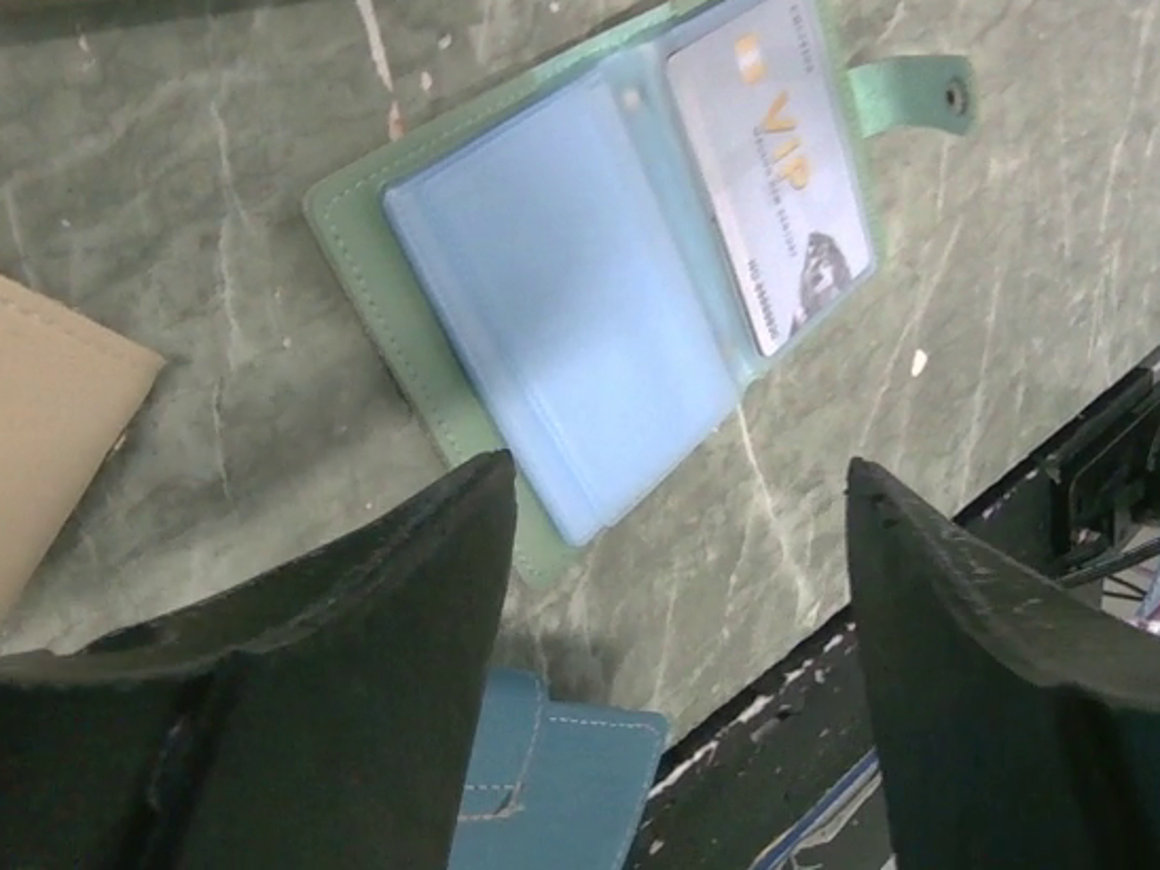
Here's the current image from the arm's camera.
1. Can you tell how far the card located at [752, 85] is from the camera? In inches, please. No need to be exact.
9
